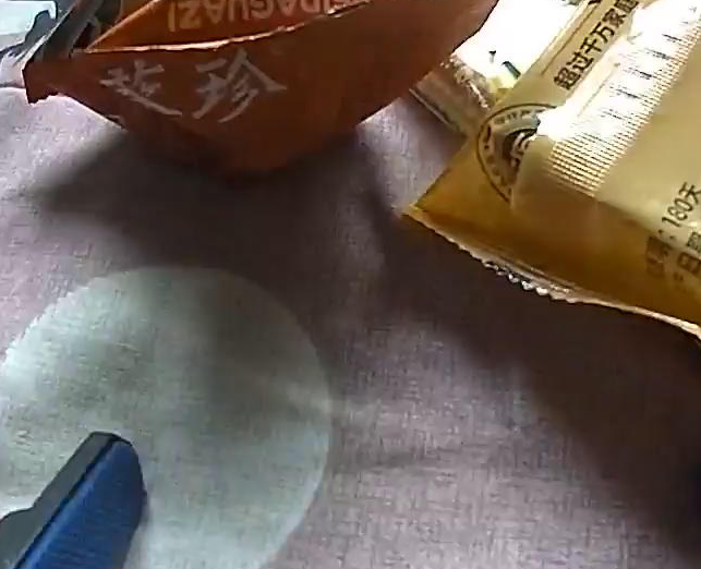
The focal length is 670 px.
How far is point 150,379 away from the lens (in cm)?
11.8

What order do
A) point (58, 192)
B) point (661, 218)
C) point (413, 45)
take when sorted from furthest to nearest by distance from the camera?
point (58, 192)
point (413, 45)
point (661, 218)

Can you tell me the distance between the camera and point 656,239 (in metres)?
0.092

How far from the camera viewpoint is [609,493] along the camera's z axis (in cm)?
9.8

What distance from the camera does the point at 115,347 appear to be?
0.401 feet

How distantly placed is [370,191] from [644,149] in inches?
2.30

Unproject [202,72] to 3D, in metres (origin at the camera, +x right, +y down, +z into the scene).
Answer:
(-0.025, -0.034, 0.104)

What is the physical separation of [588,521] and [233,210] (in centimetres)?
9.2

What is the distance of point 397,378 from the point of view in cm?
11.5

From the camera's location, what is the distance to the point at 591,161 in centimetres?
10.2

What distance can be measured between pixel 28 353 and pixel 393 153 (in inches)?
3.45

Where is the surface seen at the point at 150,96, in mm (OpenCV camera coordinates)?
(-35, -32, 108)

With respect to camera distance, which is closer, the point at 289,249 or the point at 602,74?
the point at 602,74

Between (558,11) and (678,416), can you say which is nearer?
(678,416)

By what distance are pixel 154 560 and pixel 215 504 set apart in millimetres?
14

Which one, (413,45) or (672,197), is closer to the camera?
(672,197)

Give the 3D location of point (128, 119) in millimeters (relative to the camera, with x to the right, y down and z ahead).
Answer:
(-43, -31, 120)

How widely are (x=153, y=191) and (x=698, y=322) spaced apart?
0.369 feet

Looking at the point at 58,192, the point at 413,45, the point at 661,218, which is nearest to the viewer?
the point at 661,218

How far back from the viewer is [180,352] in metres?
0.121

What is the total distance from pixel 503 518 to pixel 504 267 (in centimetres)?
4.1

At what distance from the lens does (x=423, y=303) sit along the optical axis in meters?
0.123

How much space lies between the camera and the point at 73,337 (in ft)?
0.407
